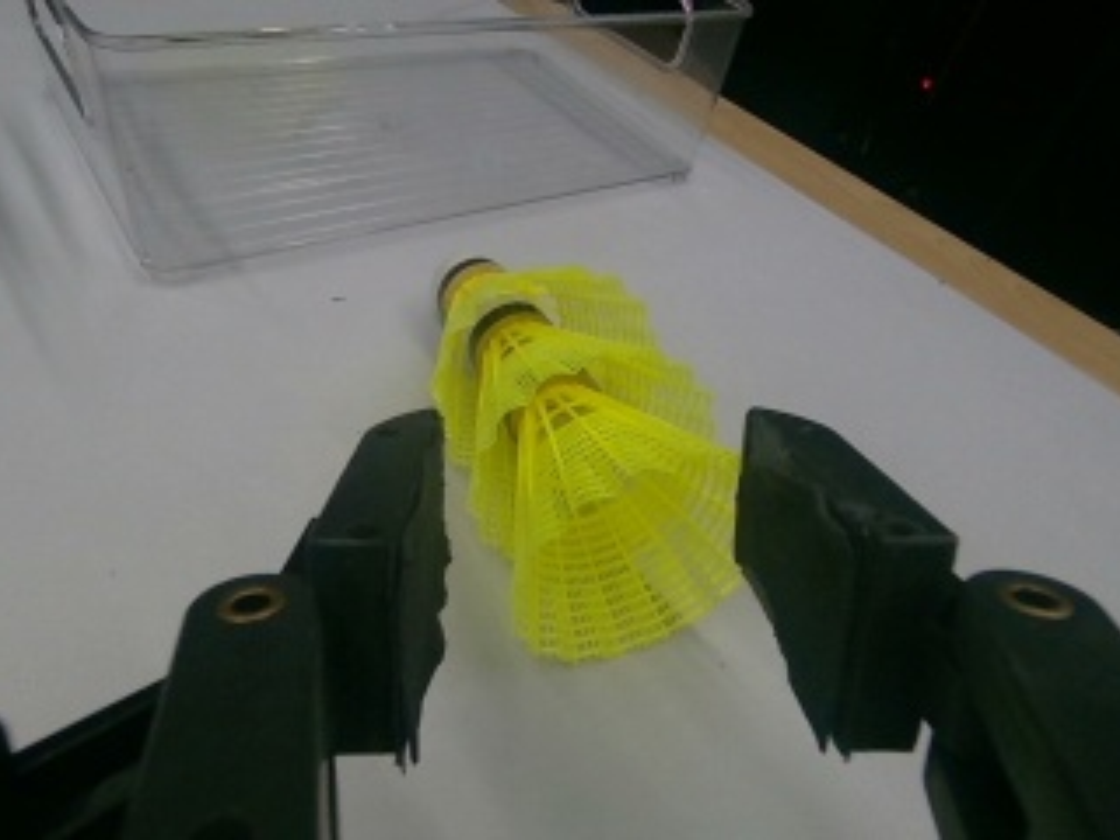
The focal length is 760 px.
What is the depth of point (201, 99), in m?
0.22
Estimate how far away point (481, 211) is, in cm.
31.4
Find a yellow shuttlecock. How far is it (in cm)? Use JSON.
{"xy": [603, 477], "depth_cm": 16.3}
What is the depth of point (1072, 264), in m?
1.36
